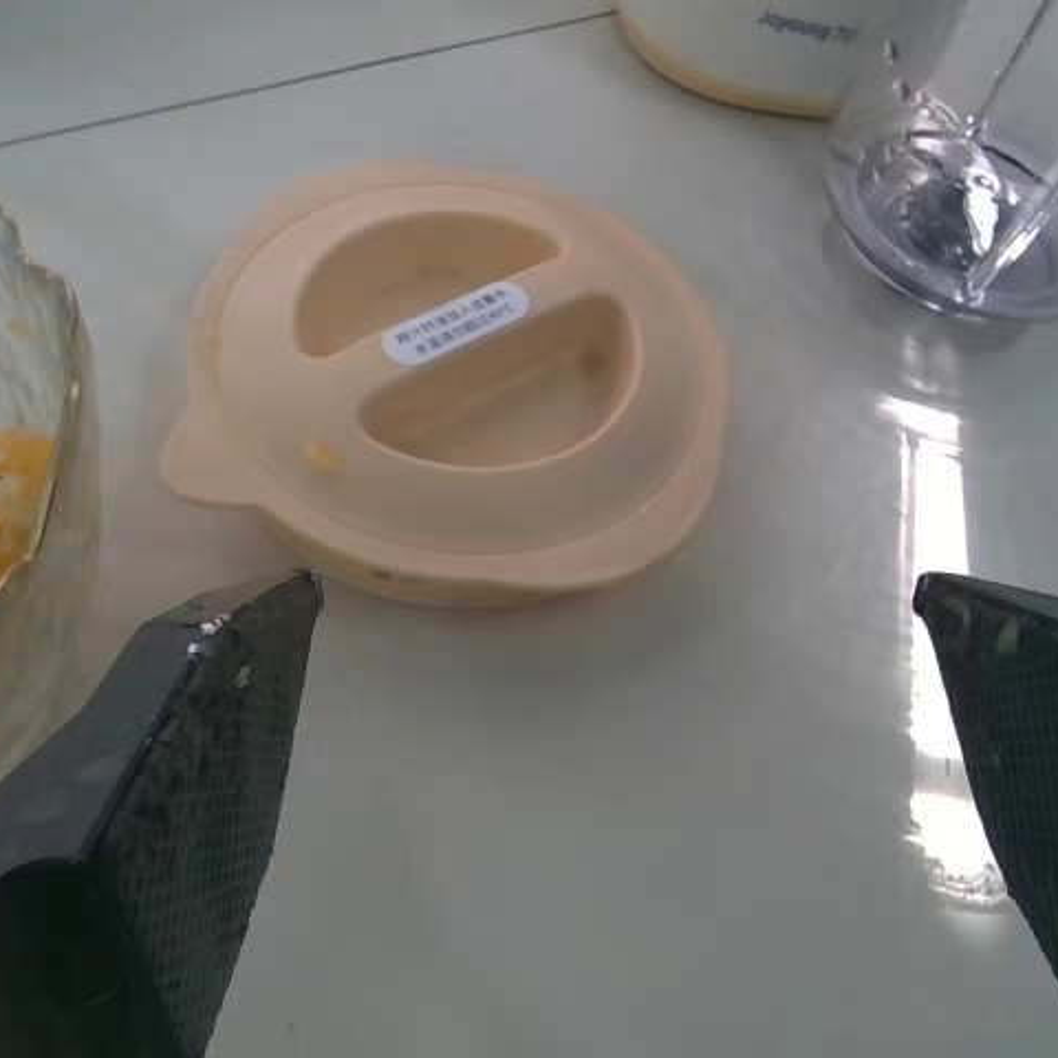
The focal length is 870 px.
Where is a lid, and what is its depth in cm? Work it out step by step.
Location: (459, 384)
Endpoints: (193, 328), (720, 446)
Size in the image = √((720 − 193)² + (446 − 328)²) = 540 px
Real size ≈ 12.7 cm
Depth = focal length × real size / size in the image = 870 × 12.7 / 540 = 20.5 cm
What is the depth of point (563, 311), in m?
0.218
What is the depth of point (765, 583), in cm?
21.6
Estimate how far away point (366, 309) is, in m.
0.219
